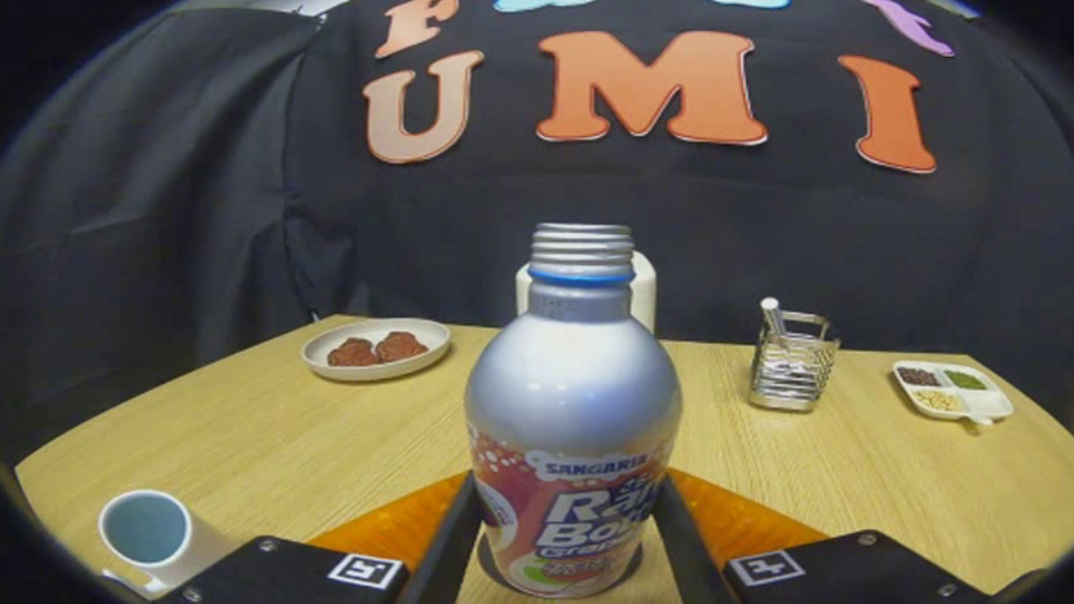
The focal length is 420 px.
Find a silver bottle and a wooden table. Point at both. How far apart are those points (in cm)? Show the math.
Silver bottle: pixel (571, 420), depth ≈ 9.9 cm
Wooden table: pixel (260, 440), depth ≈ 33.2 cm
Difference in the image plane ≈ 32.9 cm
Depth difference = 33.2 - 9.9 = 23.3 cm
Total distance = sqrt(difference in the image plane^2 + depth difference^2) = sqrt(32.9^2 + 23.3^2) = 40.3 cm
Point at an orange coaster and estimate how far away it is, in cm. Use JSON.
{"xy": [383, 527], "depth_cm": 9.9}
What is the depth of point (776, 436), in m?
0.335
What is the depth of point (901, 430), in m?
0.306
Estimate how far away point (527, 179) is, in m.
0.720
